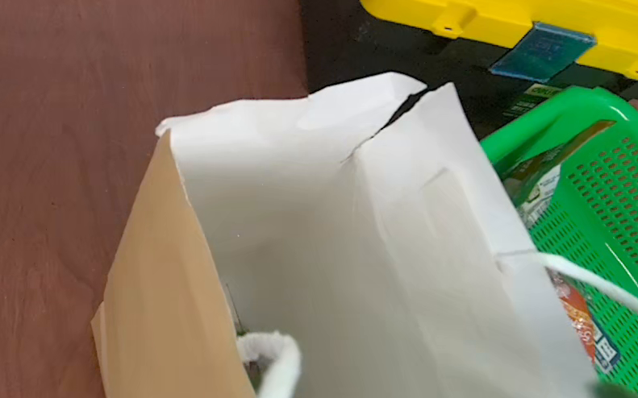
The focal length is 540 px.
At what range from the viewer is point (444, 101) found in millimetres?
232

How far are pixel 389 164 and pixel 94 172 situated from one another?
28.6cm

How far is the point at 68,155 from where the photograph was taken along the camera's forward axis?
1.373 ft

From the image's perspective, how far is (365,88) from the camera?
8.77 inches

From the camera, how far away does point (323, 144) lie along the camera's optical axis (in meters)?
0.244

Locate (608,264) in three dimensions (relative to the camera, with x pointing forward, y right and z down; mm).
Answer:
(661, 305, 64)

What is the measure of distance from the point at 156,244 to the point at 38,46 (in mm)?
332

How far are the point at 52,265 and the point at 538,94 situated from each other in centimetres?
48.5

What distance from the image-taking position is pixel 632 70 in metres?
0.551

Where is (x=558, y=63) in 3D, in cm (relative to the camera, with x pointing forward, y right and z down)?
(52.9, 21.0, -11.7)

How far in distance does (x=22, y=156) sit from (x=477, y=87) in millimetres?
430

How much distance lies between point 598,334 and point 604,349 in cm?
1.3

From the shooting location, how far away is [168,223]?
197 millimetres

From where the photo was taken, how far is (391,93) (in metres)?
0.232

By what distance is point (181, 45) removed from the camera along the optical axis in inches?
20.19

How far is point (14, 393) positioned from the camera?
342mm

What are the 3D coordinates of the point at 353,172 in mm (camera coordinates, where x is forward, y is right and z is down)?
(250, 14, -12)
